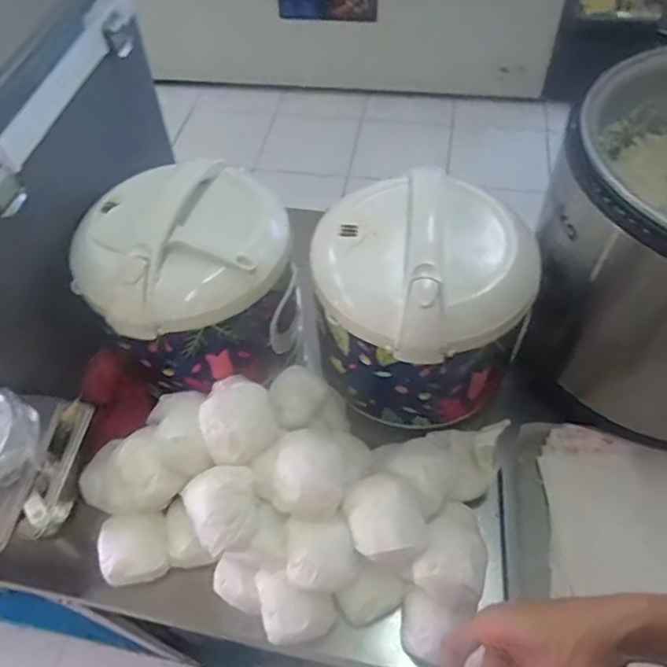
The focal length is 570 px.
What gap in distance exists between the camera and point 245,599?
0.591 m

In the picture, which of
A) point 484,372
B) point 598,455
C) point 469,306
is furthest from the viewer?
point 598,455

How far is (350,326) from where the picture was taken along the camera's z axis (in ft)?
1.972

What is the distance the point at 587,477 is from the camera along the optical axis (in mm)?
681

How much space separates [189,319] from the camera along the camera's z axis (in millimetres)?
615

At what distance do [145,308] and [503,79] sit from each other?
2.423 meters

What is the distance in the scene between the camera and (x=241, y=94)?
2.613 meters

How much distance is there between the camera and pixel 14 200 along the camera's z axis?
55.6 cm

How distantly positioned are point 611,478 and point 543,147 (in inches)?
84.12

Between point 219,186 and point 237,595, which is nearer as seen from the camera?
point 237,595

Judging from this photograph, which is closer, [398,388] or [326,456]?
[326,456]

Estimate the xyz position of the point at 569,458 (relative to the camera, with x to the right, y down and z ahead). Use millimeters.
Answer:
(287, 151, 693)

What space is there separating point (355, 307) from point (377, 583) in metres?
0.283

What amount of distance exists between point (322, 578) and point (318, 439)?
134 millimetres

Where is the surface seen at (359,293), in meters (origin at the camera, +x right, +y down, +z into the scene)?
(0.028, -0.042, 0.607)

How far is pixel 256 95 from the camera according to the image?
260.5 centimetres

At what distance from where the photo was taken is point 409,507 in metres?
0.570

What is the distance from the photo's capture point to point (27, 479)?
23.70 inches

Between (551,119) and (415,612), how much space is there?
2.391 metres

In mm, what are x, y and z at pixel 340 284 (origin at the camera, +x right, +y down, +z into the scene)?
(7, -53, 620)

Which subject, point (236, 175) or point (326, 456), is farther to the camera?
point (236, 175)

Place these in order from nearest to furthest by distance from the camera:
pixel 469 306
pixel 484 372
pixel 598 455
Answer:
pixel 469 306
pixel 484 372
pixel 598 455

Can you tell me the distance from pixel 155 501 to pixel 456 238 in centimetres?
44.1
